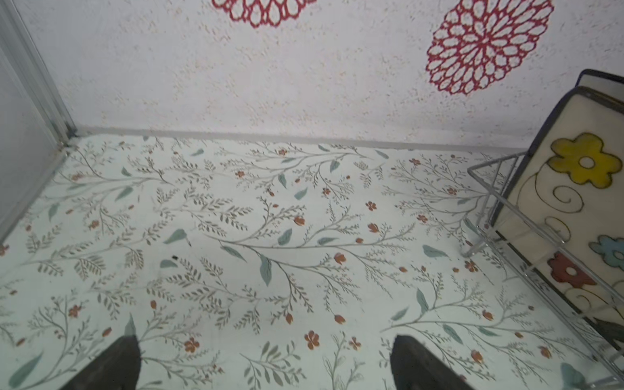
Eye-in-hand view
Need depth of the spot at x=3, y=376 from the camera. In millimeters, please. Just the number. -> 211
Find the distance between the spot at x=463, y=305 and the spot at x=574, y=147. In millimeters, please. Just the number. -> 187
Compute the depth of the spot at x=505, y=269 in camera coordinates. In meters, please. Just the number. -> 0.405
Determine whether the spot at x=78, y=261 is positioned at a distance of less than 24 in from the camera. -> yep
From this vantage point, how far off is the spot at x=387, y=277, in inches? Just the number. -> 14.3
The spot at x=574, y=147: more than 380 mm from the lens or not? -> nope
